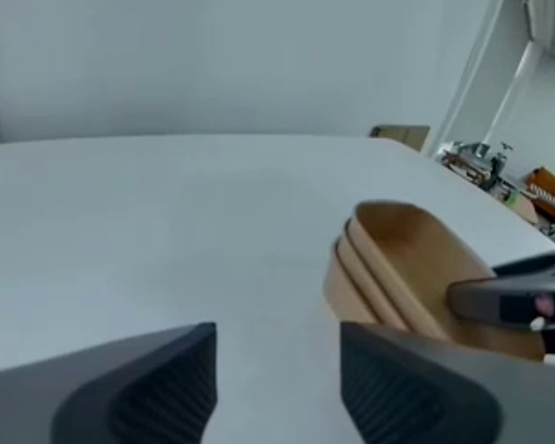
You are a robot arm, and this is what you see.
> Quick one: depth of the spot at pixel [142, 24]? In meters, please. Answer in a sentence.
Looking through the camera, the spot at pixel [142, 24] is about 0.345 meters away.
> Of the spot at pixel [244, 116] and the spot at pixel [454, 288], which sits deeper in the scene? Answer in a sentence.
Ranking the spot at pixel [244, 116] and the spot at pixel [454, 288] by depth, the farther comes out as the spot at pixel [244, 116].
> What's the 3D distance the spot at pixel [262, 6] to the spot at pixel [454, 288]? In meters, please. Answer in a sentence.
The real-world distance between the spot at pixel [262, 6] and the spot at pixel [454, 288] is approximately 0.549 meters.
